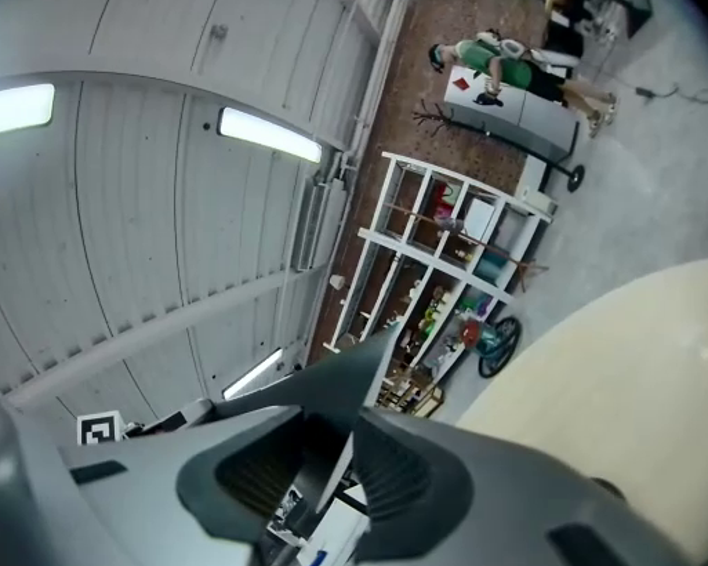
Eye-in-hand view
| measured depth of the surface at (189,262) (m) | 1.6 |
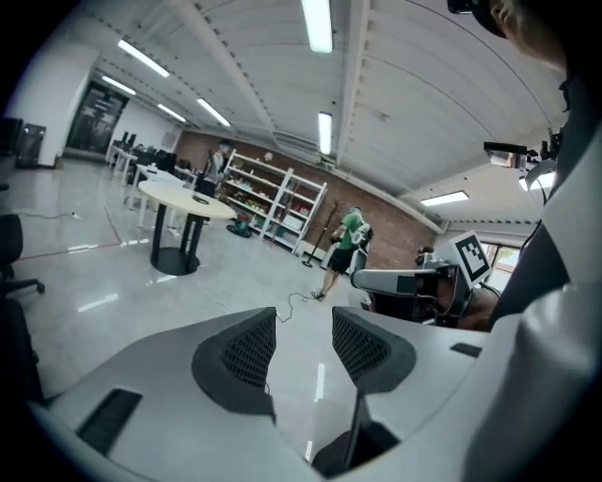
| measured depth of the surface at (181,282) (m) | 1.0 |
